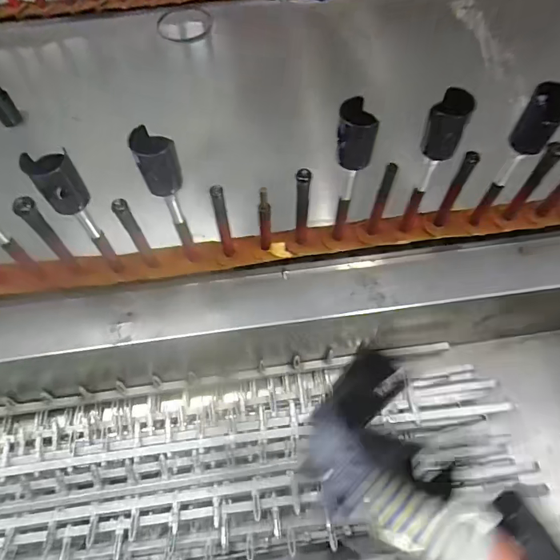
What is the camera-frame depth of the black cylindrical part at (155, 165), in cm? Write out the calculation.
Opposite edges: (143, 124), (172, 194)
True span parallel to the image plane ~ 7.7 cm
Span in pixels = sqrt((172 - 143)**2 + (194 - 124)**2) = 76 px
Focal length ~ 440 px
Distance from the camera = focal length * true span / span in pixels = 440 * 7.7 / 76 = 44.6 cm
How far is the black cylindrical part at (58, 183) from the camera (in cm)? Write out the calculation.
Opposite edges: (23, 152), (74, 215)
True span parallel to the image plane ~ 8.1 cm
Span in pixels = sqrt((74 - 23)**2 + (215 - 152)**2) = 81 px
Distance from the camera = focal length * true span / span in pixels = 440 * 8.1 / 81 = 44.0 cm
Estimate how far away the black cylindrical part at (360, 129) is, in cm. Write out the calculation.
Opposite edges: (360, 96), (352, 171)
True span parallel to the image plane ~ 8.1 cm
Span in pixels = sqrt((360 - 352)**2 + (171 - 96)**2) = 75 px
Distance from the camera = focal length * true span / span in pixels = 440 * 8.1 / 75 = 47.5 cm
